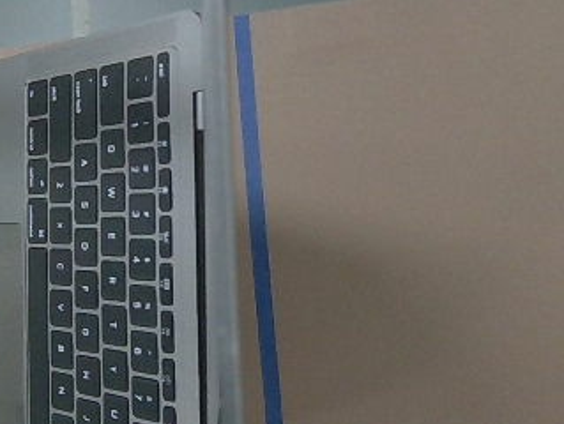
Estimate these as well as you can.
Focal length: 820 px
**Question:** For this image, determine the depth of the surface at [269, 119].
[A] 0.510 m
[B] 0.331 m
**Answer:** A

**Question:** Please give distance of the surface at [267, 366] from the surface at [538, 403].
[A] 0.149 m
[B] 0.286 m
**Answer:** A

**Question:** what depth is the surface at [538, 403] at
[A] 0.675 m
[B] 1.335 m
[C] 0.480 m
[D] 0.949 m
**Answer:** C

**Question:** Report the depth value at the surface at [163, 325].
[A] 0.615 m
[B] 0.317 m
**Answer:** B

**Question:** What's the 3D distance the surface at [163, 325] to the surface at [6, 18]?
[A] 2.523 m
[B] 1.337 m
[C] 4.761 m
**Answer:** B

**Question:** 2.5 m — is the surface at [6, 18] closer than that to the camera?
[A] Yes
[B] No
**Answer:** A

